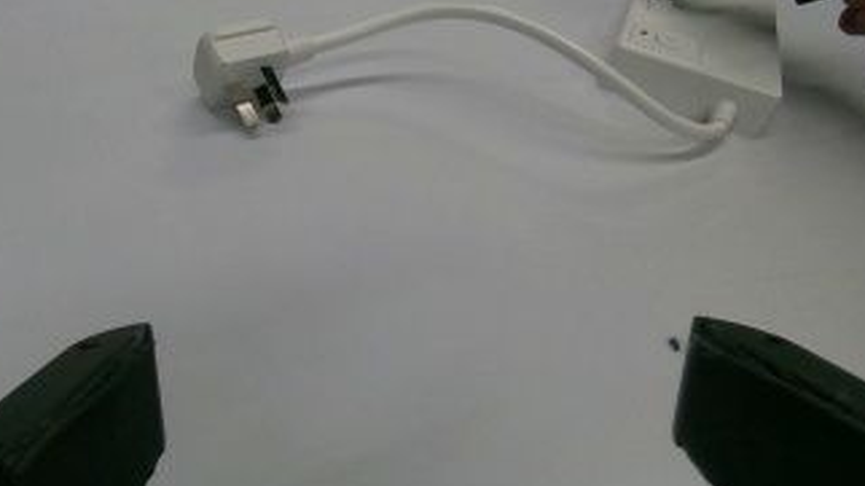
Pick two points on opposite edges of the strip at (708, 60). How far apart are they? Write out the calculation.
Real size ≈ 8.5 cm
Opposite edges: (620, 34), (779, 81)
Size in the image = √((779 − 620)² + (81 − 34)²) = 166 px
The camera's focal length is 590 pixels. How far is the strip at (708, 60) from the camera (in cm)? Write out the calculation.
Depth = focal length × real size / size in the image = 590 × 8.5 / 166 = 30.2 cm
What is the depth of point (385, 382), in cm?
18.0
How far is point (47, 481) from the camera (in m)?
0.06
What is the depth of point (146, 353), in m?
0.09
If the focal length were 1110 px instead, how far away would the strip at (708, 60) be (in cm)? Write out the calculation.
Depth = focal length × real size / size in the image = 1110 × 8.5 / 166 = 56.8 cm
